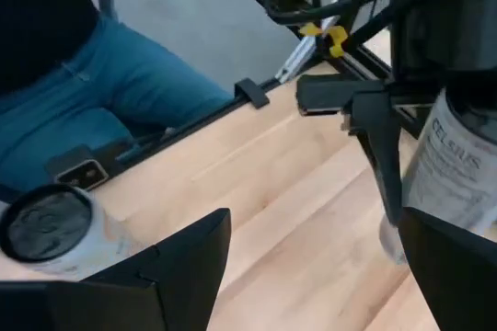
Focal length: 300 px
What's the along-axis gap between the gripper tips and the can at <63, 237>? Approx. 6.1 centimeters
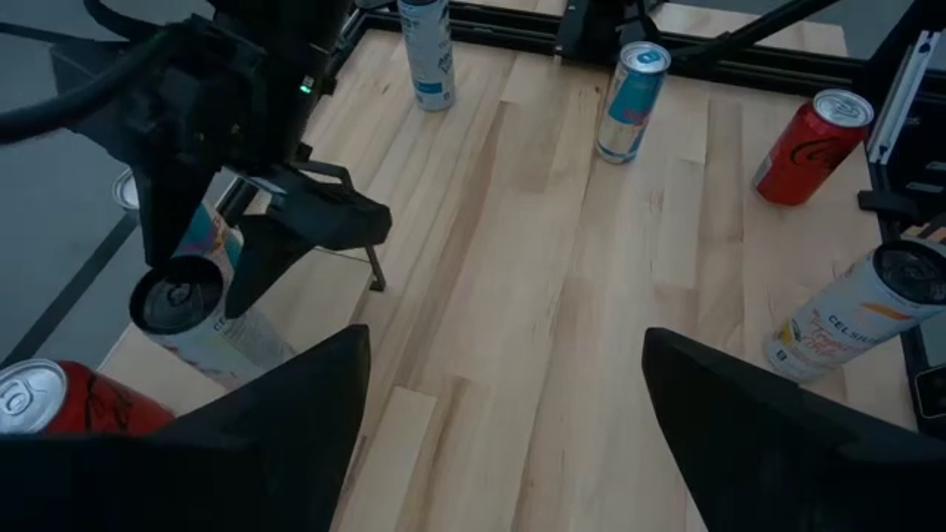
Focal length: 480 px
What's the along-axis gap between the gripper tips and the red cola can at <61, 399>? Approx. 14.5 centimeters
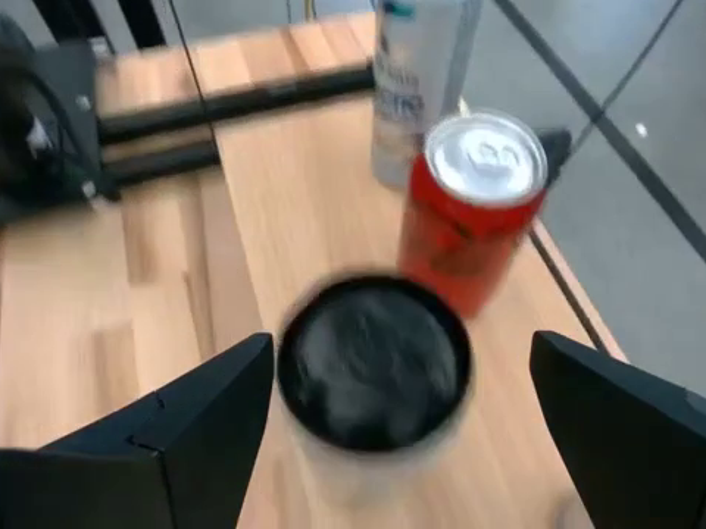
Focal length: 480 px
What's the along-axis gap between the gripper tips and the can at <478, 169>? Approx. 11.9 centimeters
